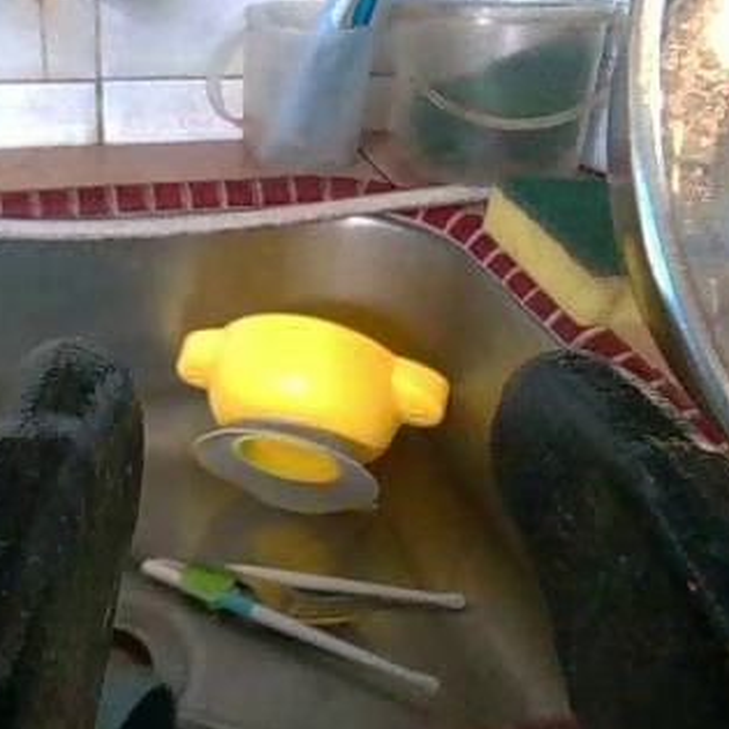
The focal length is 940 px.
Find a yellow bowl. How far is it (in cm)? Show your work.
Position in the image: (302, 371)
Edge pixels: (180, 349), (440, 416)
Apparent size = √((440 - 180)² + (416 - 349)²) = 268 px
Actual size ≈ 13.9 cm
Distance from the camera = focal length · actual size / apparent size = 940 · 13.9 / 268 = 48.8 cm
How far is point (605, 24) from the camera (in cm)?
47.8
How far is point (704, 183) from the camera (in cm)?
18.0
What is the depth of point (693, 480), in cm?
7.3
